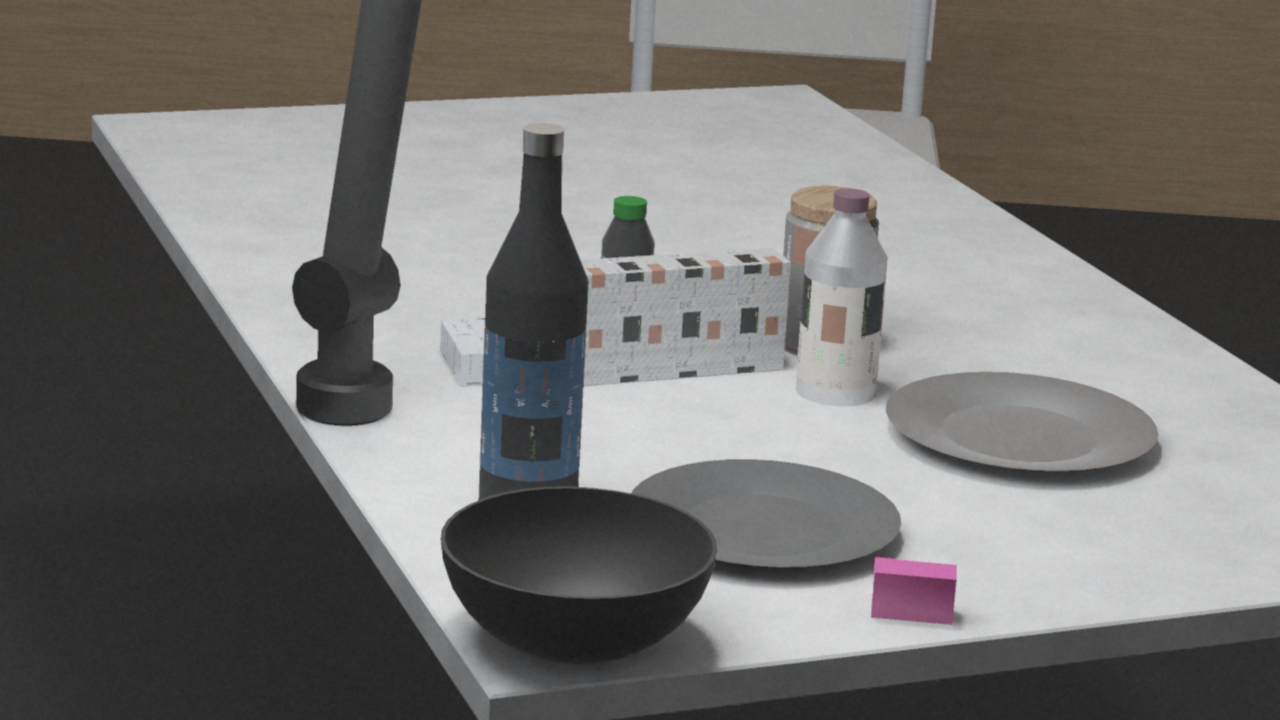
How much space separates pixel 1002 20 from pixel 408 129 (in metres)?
2.19

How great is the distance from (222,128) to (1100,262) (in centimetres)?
219.4

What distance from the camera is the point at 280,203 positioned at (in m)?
2.88

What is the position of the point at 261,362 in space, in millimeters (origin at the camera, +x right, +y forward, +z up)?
(-325, 2447, -2)

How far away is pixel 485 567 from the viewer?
1992 millimetres

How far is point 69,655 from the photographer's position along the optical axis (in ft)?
10.81

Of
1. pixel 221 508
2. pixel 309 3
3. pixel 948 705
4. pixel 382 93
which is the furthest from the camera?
pixel 309 3

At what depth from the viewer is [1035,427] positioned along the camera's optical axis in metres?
2.38

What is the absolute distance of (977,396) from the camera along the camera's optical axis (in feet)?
7.99

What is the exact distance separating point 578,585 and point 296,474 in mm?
1874

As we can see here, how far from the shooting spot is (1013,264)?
2816 millimetres

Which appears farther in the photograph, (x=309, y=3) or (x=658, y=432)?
(x=309, y=3)

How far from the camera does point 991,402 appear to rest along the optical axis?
7.974ft

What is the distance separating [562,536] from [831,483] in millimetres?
282

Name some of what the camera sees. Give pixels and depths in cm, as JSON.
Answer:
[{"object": "bottle", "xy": [842, 307], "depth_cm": 238.7}, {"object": "plate", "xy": [778, 510], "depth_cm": 218.6}]

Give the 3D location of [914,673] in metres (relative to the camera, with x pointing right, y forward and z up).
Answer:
(0.191, 1.989, -0.219)

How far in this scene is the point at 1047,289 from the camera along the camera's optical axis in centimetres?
274.7
